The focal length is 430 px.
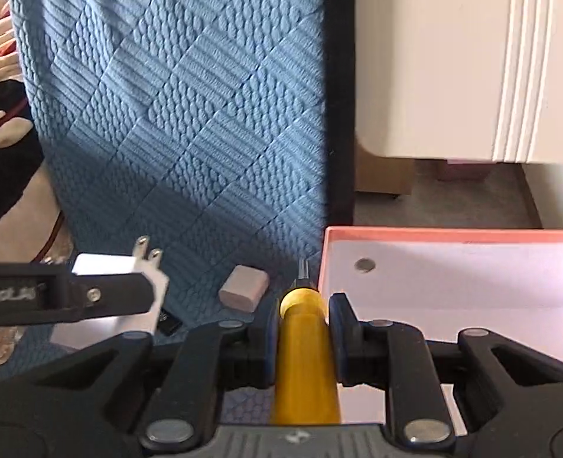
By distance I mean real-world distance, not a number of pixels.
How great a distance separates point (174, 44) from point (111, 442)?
38.9 cm

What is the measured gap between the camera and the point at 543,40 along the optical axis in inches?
11.84

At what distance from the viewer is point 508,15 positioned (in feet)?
0.971

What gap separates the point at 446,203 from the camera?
1193 millimetres

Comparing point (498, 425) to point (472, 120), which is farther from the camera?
point (472, 120)

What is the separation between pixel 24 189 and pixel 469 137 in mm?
511

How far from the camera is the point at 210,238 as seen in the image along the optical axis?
518 mm

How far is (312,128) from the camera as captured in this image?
0.385 meters

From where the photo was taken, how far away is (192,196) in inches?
19.12

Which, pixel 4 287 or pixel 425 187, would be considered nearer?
pixel 4 287

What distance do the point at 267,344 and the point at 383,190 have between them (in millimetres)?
1121

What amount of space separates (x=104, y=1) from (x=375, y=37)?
0.263 meters

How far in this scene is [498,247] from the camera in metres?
0.396

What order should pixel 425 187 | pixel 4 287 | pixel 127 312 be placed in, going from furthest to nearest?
pixel 425 187
pixel 127 312
pixel 4 287

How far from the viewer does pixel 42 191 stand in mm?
505

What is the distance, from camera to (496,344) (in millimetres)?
81

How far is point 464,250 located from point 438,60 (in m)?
0.186

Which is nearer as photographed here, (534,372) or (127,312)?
(534,372)

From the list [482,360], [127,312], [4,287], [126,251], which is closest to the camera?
[482,360]

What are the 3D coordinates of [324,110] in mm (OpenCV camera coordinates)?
(38, -104, 374)

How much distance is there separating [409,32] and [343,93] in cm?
7.7

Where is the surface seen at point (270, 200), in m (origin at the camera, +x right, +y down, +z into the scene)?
(-0.012, -0.030, 0.458)

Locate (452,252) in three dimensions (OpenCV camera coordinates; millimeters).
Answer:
(168, 25, 408)
